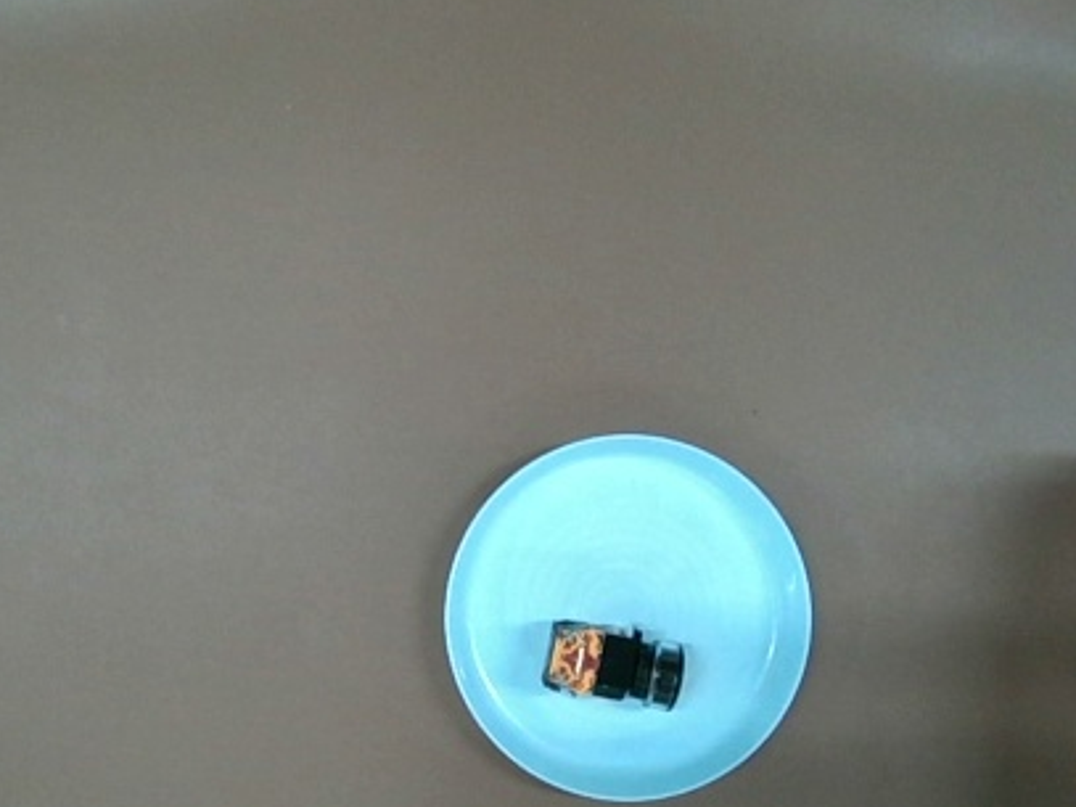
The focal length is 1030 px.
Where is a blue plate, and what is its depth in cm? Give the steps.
Pixel: (622, 533)
Endpoints: (467, 537), (791, 699)
Size in pixels = √((791 - 467)² + (699 - 537)²) = 362 px
Real size ≈ 18.4 cm
Distance = focal length · real size / size in pixels = 1030 · 18.4 / 362 = 52.4 cm
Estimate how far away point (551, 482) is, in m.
0.530
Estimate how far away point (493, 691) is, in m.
0.530
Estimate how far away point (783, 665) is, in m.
0.524
